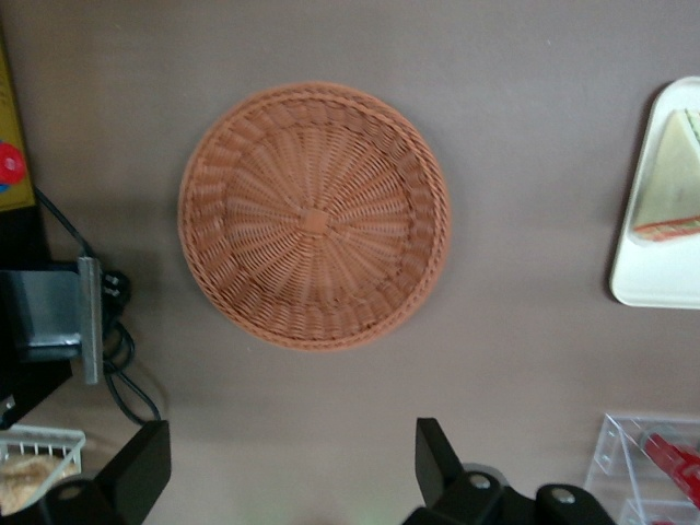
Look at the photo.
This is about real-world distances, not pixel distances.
[INFO] Euclidean the point at [638, 413]–the point at [493, 306]: 268mm
[INFO] lens-to-point at [67, 249] distance: 525mm
[INFO] the point at [584, 125] depth (from camera): 478mm
